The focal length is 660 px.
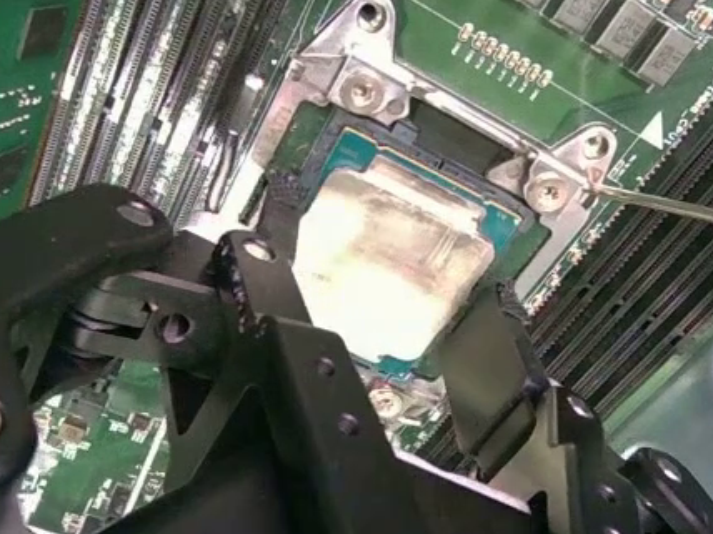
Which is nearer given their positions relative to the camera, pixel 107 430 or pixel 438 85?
pixel 438 85

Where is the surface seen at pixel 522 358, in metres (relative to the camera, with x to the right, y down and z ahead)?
(0.032, 0.018, 0.128)

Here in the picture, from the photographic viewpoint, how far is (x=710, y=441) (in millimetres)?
164

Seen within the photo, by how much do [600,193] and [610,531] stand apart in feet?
0.276

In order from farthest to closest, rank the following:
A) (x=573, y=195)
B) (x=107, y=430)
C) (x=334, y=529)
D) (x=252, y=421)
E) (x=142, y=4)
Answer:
1. (x=107, y=430)
2. (x=573, y=195)
3. (x=142, y=4)
4. (x=252, y=421)
5. (x=334, y=529)

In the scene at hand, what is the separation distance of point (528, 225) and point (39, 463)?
0.518ft

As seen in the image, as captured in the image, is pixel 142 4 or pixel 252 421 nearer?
pixel 252 421

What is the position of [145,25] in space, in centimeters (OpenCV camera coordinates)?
(-4.1, -4.7, 13.0)

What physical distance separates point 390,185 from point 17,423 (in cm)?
9.7

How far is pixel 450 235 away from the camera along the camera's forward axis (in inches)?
5.83

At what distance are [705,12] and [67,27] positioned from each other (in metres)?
0.122

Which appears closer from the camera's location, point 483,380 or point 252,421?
point 252,421

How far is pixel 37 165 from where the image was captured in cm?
14.1

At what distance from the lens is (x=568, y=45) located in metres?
0.135

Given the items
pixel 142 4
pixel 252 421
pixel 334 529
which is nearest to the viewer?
pixel 334 529

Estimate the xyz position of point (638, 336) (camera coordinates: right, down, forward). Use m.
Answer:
(0.073, 0.018, 0.171)

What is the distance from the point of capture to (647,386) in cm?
18.0

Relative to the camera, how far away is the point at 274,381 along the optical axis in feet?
0.272

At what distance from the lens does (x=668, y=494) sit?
104 mm

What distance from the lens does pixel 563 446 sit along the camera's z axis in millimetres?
99

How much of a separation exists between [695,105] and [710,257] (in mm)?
38

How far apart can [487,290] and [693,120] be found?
57mm

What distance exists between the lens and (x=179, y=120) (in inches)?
5.51
